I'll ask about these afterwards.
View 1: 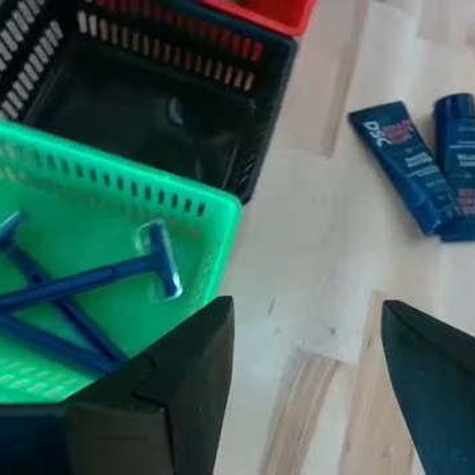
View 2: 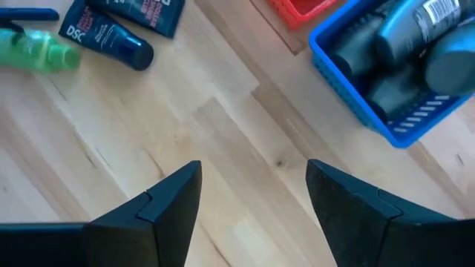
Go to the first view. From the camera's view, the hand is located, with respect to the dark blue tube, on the left.
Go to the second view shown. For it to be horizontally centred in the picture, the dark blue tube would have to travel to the right.
